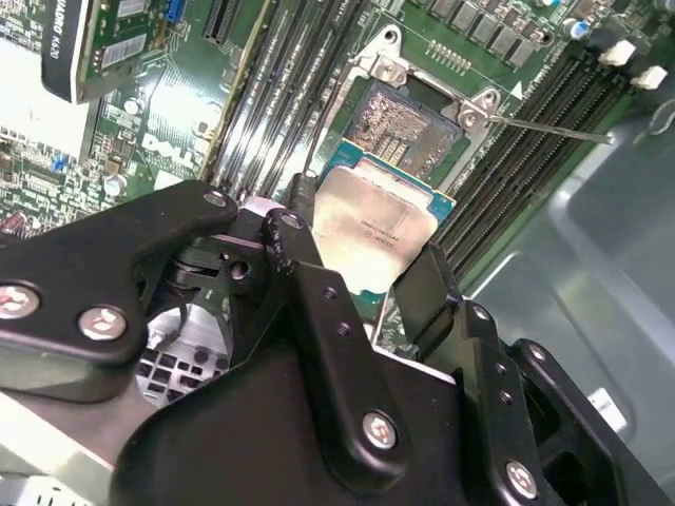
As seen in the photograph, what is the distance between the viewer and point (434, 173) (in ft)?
0.712

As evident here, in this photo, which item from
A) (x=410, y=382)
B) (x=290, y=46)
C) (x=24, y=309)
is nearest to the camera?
(x=24, y=309)

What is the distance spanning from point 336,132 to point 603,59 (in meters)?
0.120

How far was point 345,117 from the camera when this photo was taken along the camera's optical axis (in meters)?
0.202

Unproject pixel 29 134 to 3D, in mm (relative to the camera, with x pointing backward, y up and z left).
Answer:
(-199, 56, 148)

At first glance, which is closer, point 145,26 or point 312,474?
point 312,474

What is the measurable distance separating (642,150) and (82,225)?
8.82 inches

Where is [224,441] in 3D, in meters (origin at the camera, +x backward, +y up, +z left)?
(-0.059, -0.027, 0.016)

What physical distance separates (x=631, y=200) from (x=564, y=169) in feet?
0.134

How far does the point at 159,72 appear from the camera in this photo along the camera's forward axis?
7.51 inches

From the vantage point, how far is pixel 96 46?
0.125m

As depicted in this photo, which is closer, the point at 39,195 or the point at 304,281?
the point at 304,281

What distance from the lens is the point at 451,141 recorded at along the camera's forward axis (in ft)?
0.679

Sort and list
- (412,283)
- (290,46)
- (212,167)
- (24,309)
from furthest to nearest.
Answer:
(212,167), (290,46), (412,283), (24,309)

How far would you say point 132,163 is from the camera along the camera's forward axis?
8.49 inches

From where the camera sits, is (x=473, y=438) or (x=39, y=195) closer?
(x=473, y=438)

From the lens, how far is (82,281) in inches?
2.62

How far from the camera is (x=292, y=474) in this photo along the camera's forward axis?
0.195 feet

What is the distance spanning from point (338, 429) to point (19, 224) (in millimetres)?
252

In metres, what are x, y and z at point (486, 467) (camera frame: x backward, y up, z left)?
(-0.069, -0.036, -0.025)

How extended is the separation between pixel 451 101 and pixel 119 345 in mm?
182

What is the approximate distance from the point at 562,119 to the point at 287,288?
17.9cm

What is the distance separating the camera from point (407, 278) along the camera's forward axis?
15.6cm
